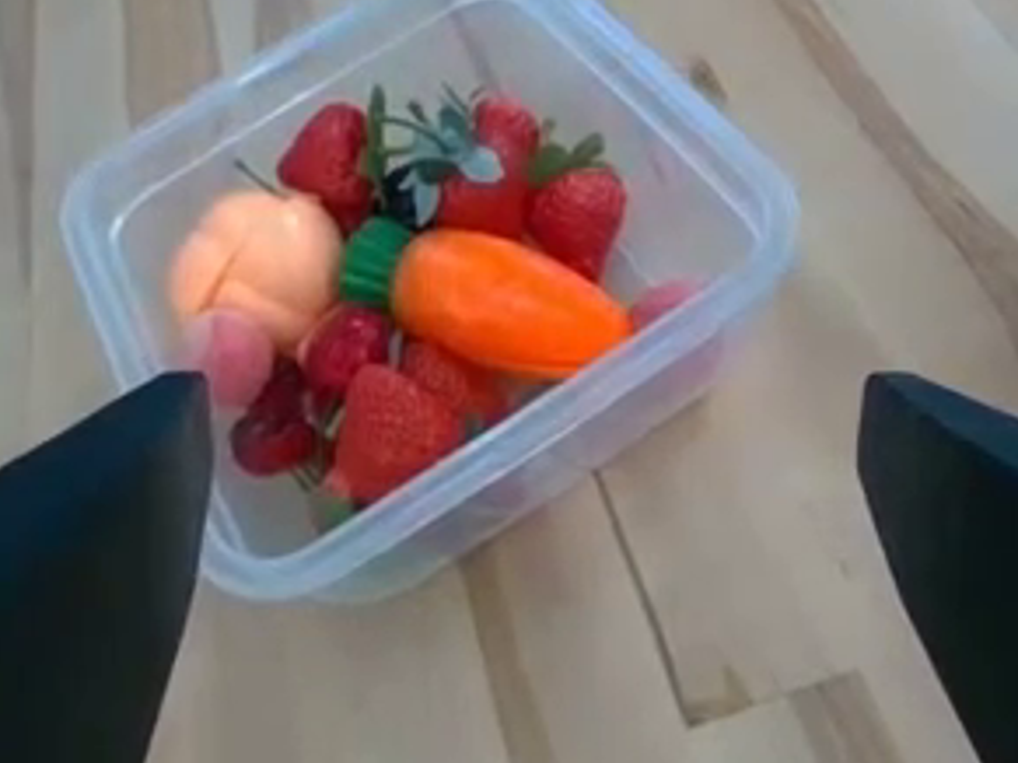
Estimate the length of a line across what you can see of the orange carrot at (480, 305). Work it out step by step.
Physical size ≈ 3.5 cm
Endpoints: (459, 355), (507, 242)
Apparent size = √((507 − 459)² + (355 − 242)²) = 123 px
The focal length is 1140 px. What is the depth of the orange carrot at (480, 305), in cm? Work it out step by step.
Depth = focal length × physical size / apparent size = 1140 × 3.5 / 123 = 32.4 cm
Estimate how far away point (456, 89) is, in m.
0.387
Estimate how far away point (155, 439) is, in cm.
8.9
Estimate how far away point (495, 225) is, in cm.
33.8
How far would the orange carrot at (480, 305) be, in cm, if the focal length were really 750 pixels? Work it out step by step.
Depth = focal length × physical size / apparent size = 750 × 3.5 / 123 = 21.3 cm
